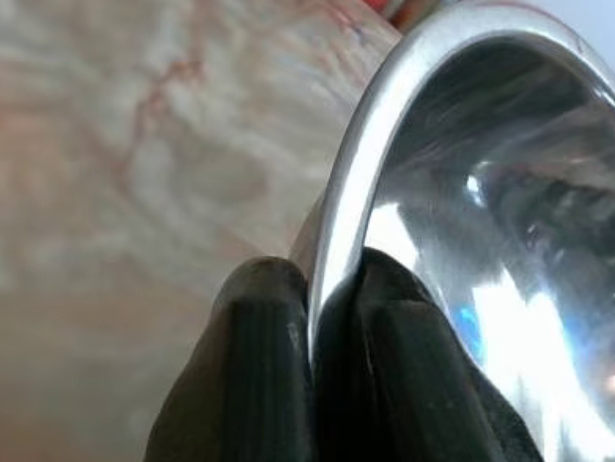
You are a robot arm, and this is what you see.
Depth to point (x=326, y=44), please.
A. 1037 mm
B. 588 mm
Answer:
B
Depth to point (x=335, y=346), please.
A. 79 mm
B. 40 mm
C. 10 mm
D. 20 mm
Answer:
A
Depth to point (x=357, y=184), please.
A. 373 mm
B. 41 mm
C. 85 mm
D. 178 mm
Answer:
C
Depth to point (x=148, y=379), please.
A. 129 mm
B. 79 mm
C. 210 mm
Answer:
C
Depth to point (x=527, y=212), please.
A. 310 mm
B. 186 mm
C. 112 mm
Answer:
B
